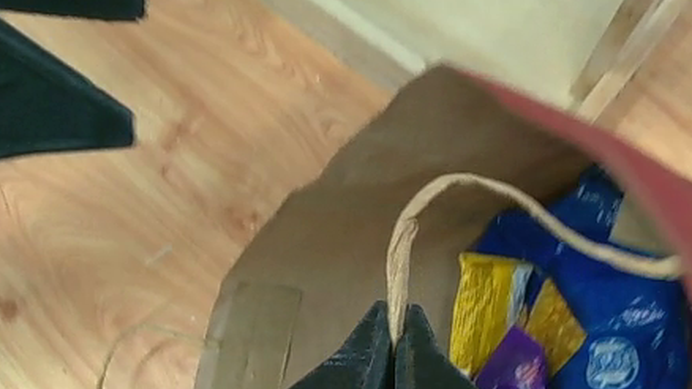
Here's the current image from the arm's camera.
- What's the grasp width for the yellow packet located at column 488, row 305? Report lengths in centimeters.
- Approximately 4.4 centimeters.
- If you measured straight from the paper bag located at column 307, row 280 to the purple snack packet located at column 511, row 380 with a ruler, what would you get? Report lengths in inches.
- Approximately 5.5 inches.
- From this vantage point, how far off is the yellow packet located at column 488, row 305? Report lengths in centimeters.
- Approximately 37.7 centimeters.
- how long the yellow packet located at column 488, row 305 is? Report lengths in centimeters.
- Approximately 6.5 centimeters.
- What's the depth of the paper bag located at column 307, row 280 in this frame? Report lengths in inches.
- Approximately 15.1 inches.
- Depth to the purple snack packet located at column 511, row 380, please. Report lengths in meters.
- Approximately 0.340 meters.
